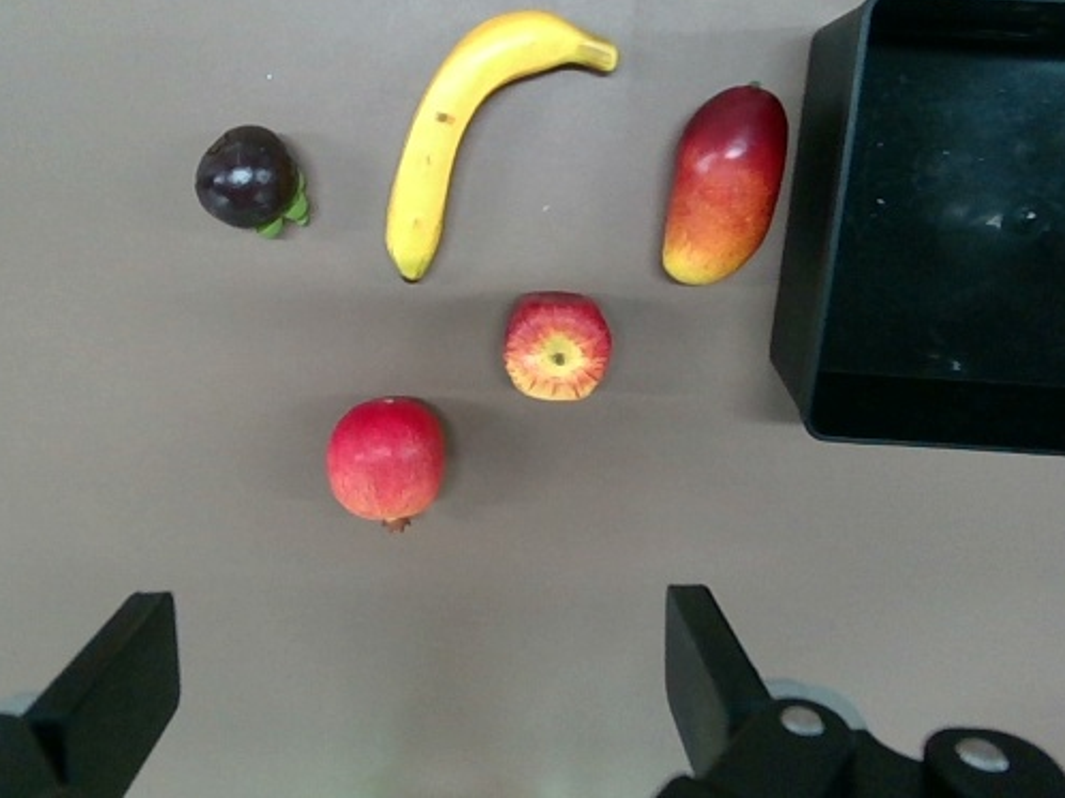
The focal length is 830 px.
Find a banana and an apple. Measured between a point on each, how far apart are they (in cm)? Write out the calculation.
Banana: at (452, 125), depth ≈ 49.4 cm
Apple: at (557, 345), depth ≈ 49.4 cm
Difference in the image plane ≈ 14.5 cm
Depth difference = 49.4 − 49.4 = 0.0 cm
Distance = √(difference in the image plane² + depth difference²) = √(14.5² + 0.0²) = 14.5 cm
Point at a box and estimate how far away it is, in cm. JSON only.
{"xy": [811, 200], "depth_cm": 47.4}
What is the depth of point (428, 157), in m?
0.498
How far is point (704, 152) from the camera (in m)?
0.475
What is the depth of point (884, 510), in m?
0.575
